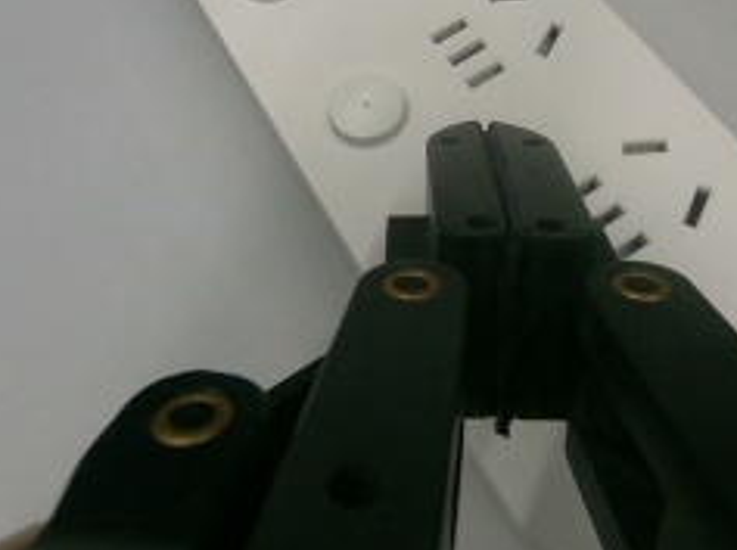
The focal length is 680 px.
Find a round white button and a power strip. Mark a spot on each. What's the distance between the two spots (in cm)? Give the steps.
Round white button: at (371, 110), depth ~ 12.6 cm
Power strip: at (461, 10), depth ~ 13.3 cm
Gap across the image ~ 2.7 cm
Depth gap = 13.3 - 12.6 = 0.7 cm
Distance = sqrt(gap across the image**2 + depth gap**2) = sqrt(2.7**2 + 0.7**2) = 2.8 cm
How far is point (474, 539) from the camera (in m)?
0.122
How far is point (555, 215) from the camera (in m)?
0.085
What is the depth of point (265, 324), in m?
0.145
